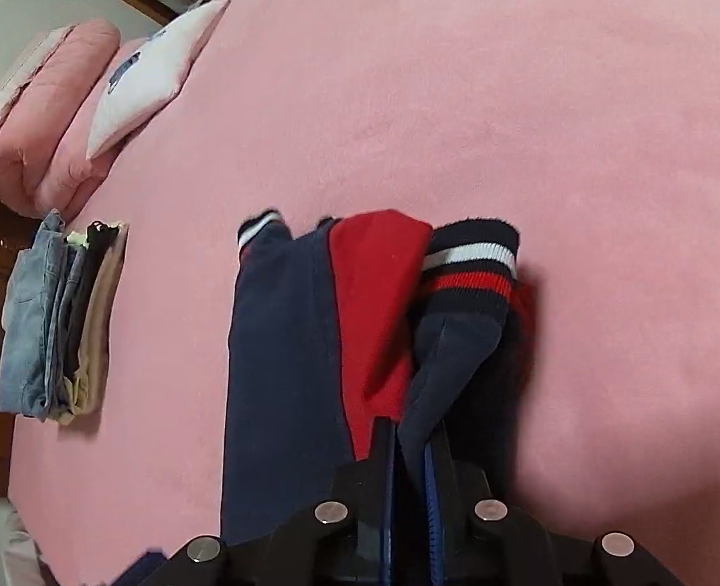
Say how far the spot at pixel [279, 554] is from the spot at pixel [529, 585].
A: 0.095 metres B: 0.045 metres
B
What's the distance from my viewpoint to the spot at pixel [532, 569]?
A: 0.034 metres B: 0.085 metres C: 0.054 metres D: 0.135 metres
C
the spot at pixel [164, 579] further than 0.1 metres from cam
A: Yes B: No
B
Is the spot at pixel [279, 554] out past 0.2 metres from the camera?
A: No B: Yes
A
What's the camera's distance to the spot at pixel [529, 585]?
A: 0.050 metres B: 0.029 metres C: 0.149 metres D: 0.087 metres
A
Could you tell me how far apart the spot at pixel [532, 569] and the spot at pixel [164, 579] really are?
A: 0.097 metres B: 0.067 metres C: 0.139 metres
B
